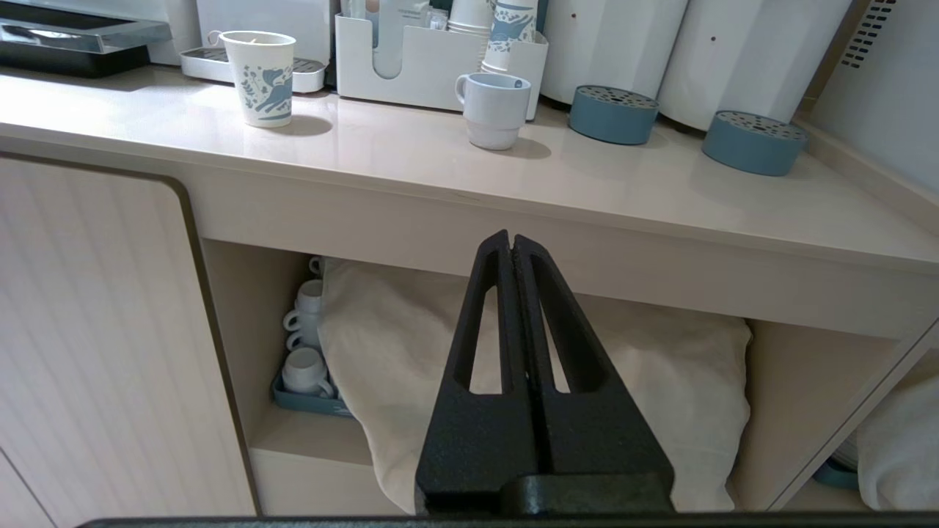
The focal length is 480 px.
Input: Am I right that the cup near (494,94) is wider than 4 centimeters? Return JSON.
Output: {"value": true}
